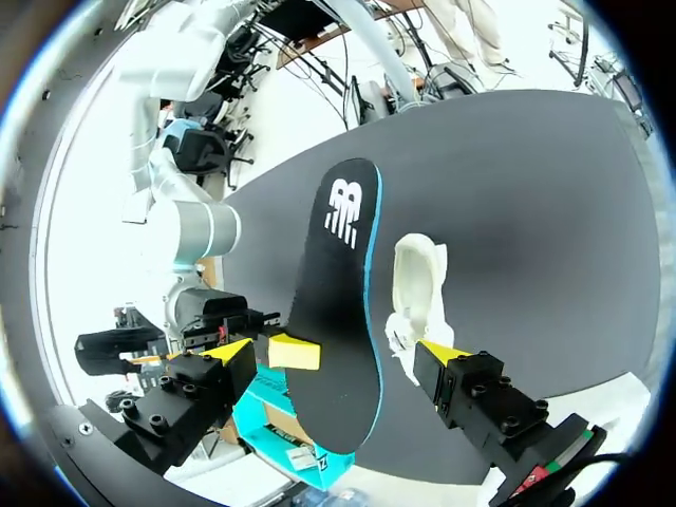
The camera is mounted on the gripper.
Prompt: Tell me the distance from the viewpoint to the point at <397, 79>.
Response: Around 0.694 meters

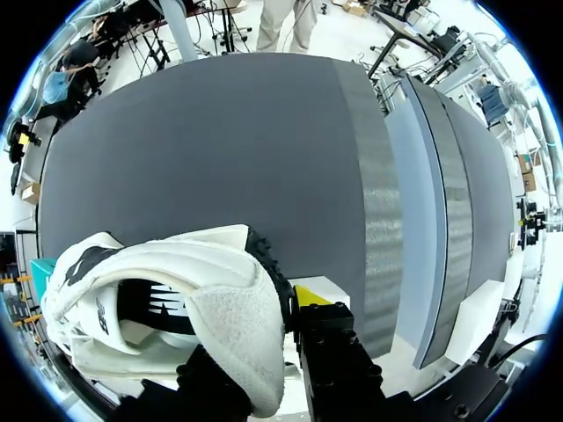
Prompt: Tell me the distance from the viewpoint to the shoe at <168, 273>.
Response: Around 0.064 meters

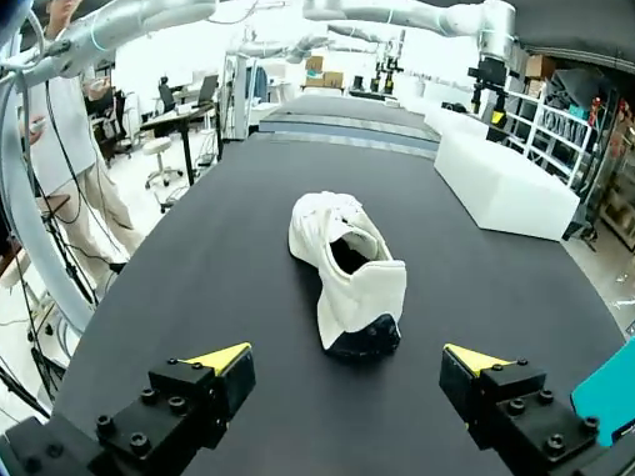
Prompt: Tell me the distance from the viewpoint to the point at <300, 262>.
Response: Around 0.387 meters

